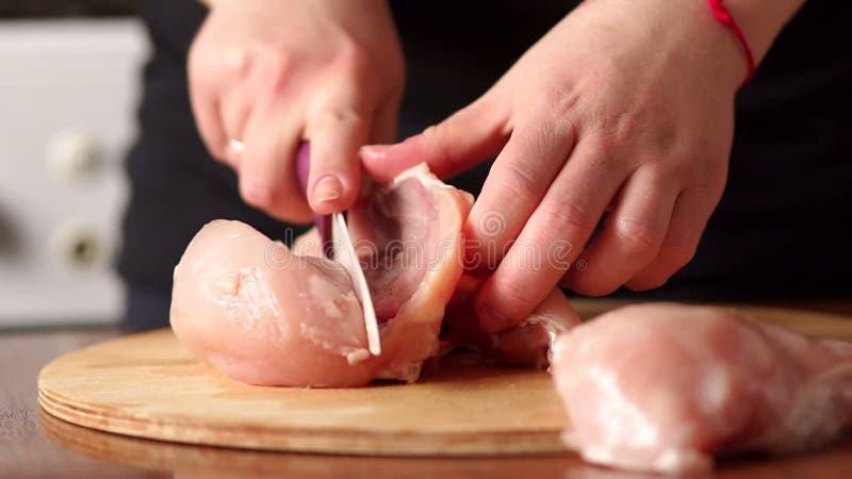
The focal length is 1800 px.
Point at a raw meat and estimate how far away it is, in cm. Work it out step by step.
Location: (317, 297)
Endpoints: (177, 335), (460, 252)
Size in pixels = √((460 - 177)² + (335 - 252)²) = 295 px
Real size ≈ 12.7 cm
Distance from the camera = focal length × real size / size in pixels = 1800 × 12.7 / 295 = 77.5 cm
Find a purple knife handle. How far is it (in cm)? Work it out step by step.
Location: (304, 184)
Endpoints: (299, 144), (330, 257)
Size in pixels = √((330 - 299)² + (257 - 144)²) = 117 px
Real size ≈ 5.8 cm
Distance from the camera = focal length × real size / size in pixels = 1800 × 5.8 / 117 = 89.2 cm
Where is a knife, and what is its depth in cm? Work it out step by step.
Location: (341, 250)
Endpoints: (298, 148), (379, 352)
Size in pixels = √((379 - 298)² + (352 - 148)²) = 219 px
Real size ≈ 10.1 cm
Distance from the camera = focal length × real size / size in pixels = 1800 × 10.1 / 219 = 83.0 cm
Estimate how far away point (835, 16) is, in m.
1.003
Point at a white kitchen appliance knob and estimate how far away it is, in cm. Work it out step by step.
Location: (72, 154)
Endpoints: (46, 154), (100, 154)
Size in pixels = 100 - 46 = 54 px
Real size ≈ 4.7 cm
Distance from the camera = focal length × real size / size in pixels = 1800 × 4.7 / 54 = 156.7 cm
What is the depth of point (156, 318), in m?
1.055
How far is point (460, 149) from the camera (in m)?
0.819
